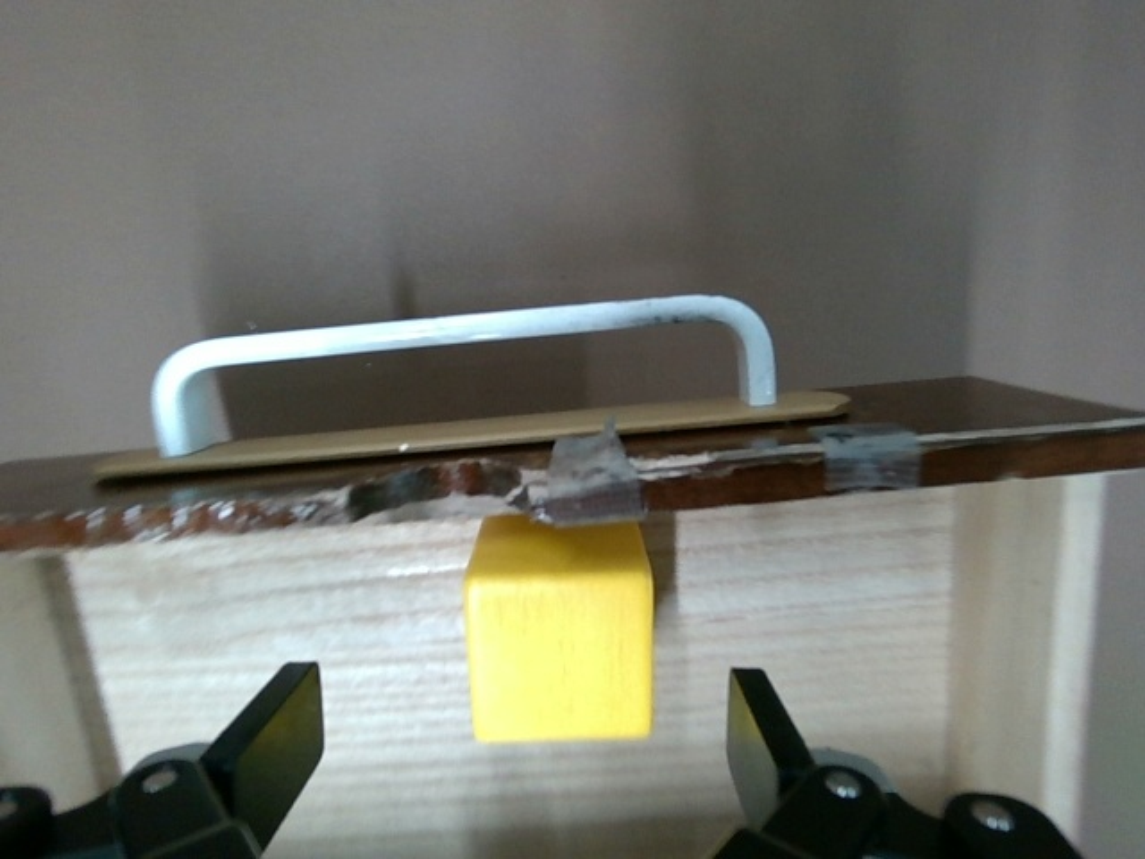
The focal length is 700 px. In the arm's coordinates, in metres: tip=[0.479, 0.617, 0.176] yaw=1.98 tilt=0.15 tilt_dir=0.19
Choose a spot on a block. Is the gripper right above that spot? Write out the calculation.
Block: pixel (559, 598)
Going straight down, the gripper lands at: (537, 639)
Offset right in the image ≈ 0.006 m
Offset up in the image ≈ 0.012 m
Image right, in the arm's axes = (cos(yaw), sin(yaw)) = (cos(1.98), sin(1.98)) = (-0.398, 0.917)
Image up, in the arm's axes = (-sin(yaw), cos(yaw)) = (-0.917, -0.398)
Move = offset right · image right + offset up · image up = 0.006 · (-0.398, 0.917) + 0.012 · (-0.917, -0.398) = (-0.013, 0.001) m
New position = tip + move = (0.479, 0.617) + (-0.013, 0.001) = (0.466, 0.618) m
Length of the move = √((-0.013)² + 0.001²) = 0.013 m
Lined up (within 0.02 m)? 0.013 < 0.02, so yes
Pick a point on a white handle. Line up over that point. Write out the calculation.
White handle: pixel (185, 428)
Going straight down, the gripper lands at: (537, 639)
Offset right in the image ≈ -0.098 m
Offset up in the image ≈ 0.053 m
Image right, in the arm's axes = (cos(yaw), sin(yaw)) = (cos(1.98), sin(1.98)) = (-0.398, 0.917)
Image up, in the arm's axes = (-sin(yaw), cos(yaw)) = (-0.917, -0.398)
Move = offset right · image right + offset up · image up = -0.098 · (-0.398, 0.917) + 0.053 · (-0.917, -0.398) = (-0.010, -0.111) m
New position = tip + move = (0.479, 0.617) + (-0.010, -0.111) = (0.469, 0.506) m
Length of the move = √((-0.010)² + (-0.111)²) = 0.111 m
Lined up already (within 0.02 m)? 0.111 ≥ 0.02, so no
